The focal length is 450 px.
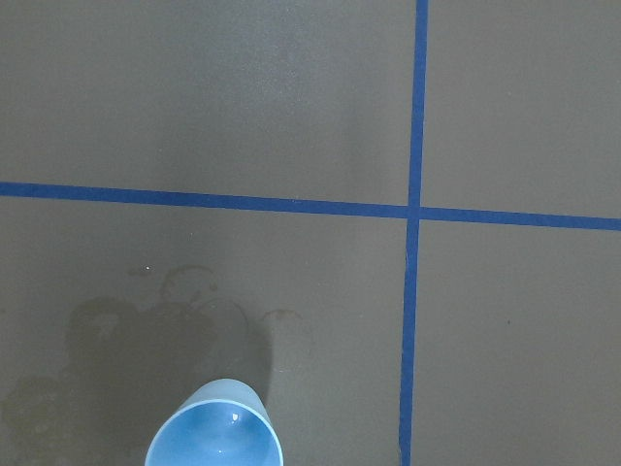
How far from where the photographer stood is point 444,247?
0.355 meters

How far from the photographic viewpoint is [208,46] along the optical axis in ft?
1.106

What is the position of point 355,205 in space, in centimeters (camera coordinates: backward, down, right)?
(-34.7, -2.0, 3.5)

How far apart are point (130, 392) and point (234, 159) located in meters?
0.186

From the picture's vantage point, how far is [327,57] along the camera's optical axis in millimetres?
348

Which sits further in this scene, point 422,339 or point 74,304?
point 422,339

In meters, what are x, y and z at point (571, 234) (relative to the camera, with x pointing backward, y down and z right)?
(-0.369, 0.003, 0.216)

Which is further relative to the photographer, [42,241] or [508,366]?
[508,366]

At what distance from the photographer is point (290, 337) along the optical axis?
0.338 metres

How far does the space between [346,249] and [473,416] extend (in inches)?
6.58

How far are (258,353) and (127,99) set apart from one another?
8.32 inches

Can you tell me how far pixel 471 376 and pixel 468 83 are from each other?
235 millimetres

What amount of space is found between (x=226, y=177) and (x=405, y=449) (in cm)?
25.0

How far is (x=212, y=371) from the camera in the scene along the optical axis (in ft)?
1.083

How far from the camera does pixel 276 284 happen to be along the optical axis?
33.8 centimetres

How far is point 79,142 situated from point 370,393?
28.6 cm

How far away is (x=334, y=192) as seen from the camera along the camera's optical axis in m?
0.346

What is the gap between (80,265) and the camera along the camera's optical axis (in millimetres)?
321

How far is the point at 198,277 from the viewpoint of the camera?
0.331 m

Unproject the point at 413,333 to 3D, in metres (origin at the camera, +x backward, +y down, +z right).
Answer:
(-0.350, 0.080, 0.081)
